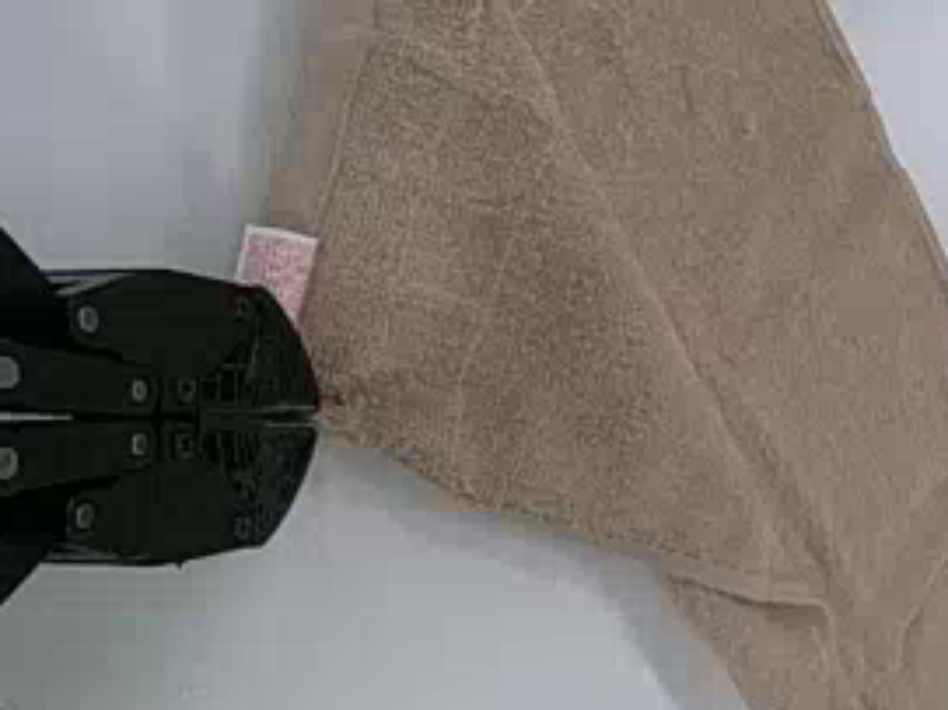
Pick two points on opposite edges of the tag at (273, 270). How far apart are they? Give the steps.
Real size ≈ 1.8 cm
Endpoints: (240, 262), (311, 280)
Size in pixels = sqrt((311 - 240)^2 + (280 - 262)^2) = 73 px
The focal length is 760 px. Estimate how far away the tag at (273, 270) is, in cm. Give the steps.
Depth = focal length * real size / size in pixels = 760 * 1.8 / 73 = 18.7 cm
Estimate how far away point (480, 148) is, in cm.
21.7
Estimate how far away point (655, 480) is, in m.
0.268
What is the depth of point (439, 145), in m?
0.211
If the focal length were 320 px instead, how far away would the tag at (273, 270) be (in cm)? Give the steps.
Depth = focal length * real size / size in pixels = 320 * 1.8 / 73 = 7.9 cm
